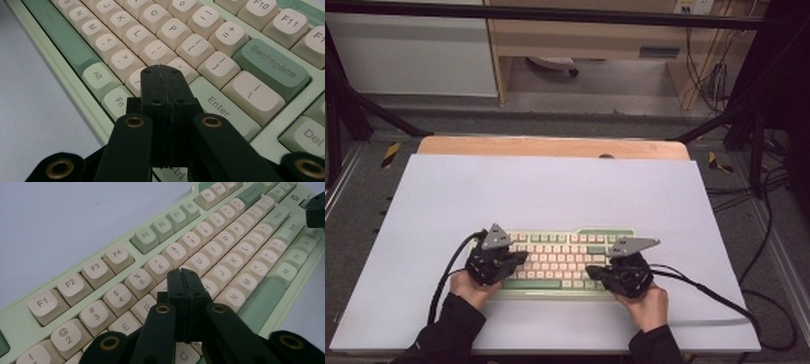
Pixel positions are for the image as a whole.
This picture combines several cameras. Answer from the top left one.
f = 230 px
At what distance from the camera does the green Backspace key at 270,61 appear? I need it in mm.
125 millimetres

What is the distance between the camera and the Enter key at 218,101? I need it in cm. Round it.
12 centimetres

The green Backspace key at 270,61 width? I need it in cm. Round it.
2 centimetres

